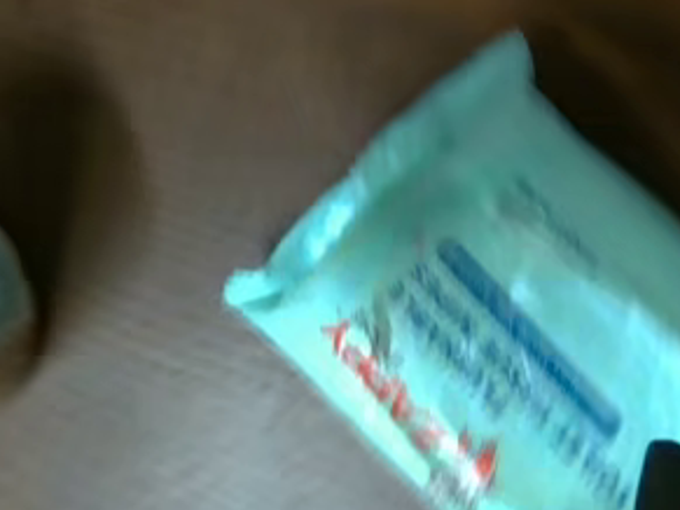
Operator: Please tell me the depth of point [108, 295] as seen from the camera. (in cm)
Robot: 19.4 centimetres
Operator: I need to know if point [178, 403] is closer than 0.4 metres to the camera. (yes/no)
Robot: Yes
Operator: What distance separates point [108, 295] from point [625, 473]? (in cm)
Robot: 12.7 centimetres
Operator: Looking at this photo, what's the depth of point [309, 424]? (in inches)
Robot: 7.3 inches
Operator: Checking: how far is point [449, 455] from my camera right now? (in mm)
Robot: 154 millimetres
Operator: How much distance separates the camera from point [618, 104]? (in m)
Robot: 0.160 metres
